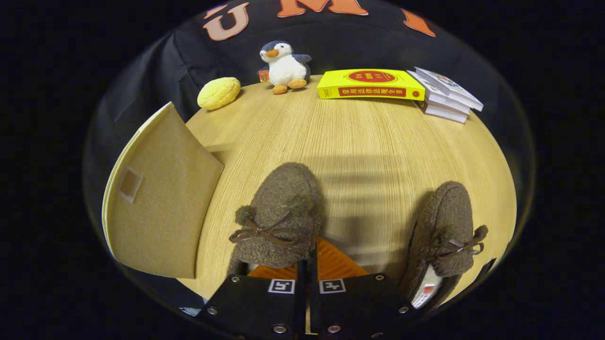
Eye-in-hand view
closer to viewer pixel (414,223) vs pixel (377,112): pixel (414,223)
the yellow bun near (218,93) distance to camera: 38 cm
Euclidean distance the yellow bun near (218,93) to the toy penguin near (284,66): 24 cm
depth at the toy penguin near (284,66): 34 cm
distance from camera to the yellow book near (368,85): 27 cm
